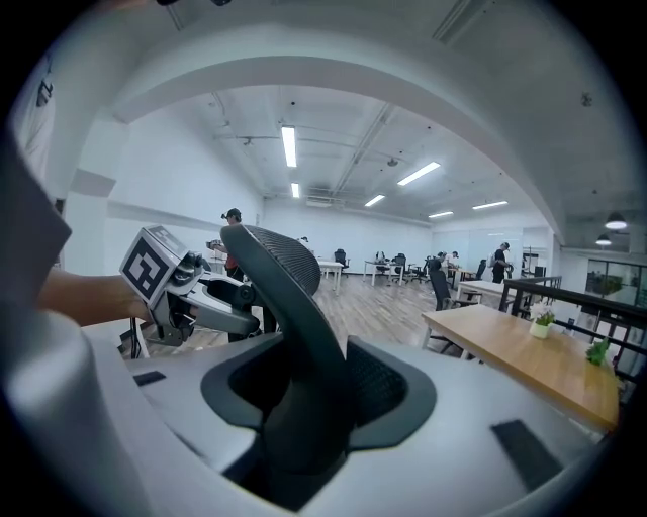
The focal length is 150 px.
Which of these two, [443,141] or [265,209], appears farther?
[265,209]

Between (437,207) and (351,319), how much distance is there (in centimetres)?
626.2

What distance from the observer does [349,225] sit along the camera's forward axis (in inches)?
216.54

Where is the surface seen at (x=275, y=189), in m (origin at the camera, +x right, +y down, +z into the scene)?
(-1.727, -2.505, 5.072)

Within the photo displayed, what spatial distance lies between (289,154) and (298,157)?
1.065m

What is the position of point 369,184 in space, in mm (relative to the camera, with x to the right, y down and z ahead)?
(1566, -2521, 4726)

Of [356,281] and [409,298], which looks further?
[356,281]

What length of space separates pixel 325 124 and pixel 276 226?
13.092 feet

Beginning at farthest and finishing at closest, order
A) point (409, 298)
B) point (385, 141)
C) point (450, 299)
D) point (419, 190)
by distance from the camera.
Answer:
1. point (419, 190)
2. point (409, 298)
3. point (385, 141)
4. point (450, 299)

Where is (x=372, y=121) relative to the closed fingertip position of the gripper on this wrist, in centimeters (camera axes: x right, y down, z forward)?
(82.7, -233.7, 184.6)

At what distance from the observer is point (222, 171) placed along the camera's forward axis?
2529 mm

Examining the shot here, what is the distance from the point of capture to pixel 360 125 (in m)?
2.093

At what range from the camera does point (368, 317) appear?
237.5cm

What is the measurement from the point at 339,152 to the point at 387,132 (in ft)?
3.708

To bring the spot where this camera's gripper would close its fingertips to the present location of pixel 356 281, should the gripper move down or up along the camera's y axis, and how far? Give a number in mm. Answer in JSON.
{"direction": "down", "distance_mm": 717}

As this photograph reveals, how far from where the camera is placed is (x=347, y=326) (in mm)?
2049

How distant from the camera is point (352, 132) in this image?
2.294m

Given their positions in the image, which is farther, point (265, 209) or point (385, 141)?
point (265, 209)

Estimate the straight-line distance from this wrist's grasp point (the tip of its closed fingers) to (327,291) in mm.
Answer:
3671

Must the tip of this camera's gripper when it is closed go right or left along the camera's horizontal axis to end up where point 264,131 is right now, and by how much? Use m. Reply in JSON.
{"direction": "left", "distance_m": 1.062}

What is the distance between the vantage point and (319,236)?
5.549m

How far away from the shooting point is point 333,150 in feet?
9.672

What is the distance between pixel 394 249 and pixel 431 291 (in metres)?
2.105

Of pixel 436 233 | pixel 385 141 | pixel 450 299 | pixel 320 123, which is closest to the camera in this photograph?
pixel 450 299

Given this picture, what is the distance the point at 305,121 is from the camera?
2.050 metres

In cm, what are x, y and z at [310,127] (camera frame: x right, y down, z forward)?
(-21.7, -228.7, 216.1)

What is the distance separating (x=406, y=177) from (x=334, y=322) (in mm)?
3133
